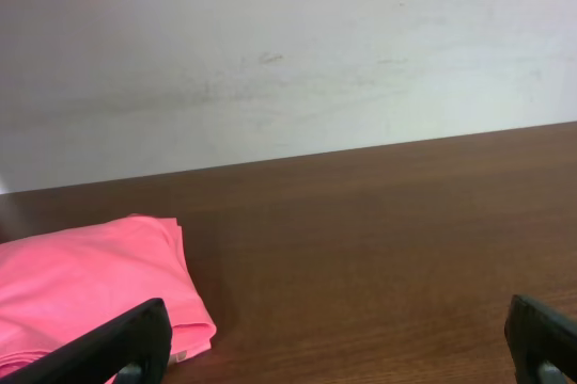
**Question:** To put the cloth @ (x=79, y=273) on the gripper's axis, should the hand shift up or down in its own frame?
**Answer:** The gripper should go down.

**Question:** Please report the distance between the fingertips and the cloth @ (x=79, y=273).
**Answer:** Something like 27.5 cm.

